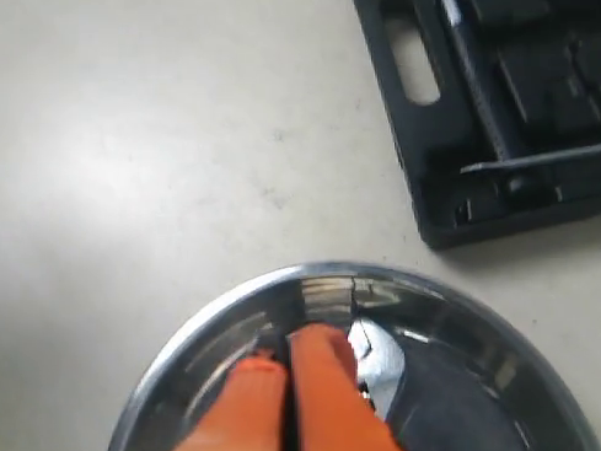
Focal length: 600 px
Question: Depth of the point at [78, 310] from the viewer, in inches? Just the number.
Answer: 15

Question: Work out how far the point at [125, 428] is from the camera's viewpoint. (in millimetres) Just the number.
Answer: 318

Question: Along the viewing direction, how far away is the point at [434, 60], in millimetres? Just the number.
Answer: 409

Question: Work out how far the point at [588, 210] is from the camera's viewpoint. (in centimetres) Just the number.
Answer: 35

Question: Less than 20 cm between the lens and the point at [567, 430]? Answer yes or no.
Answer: No

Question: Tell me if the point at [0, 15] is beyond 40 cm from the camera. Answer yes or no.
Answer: Yes

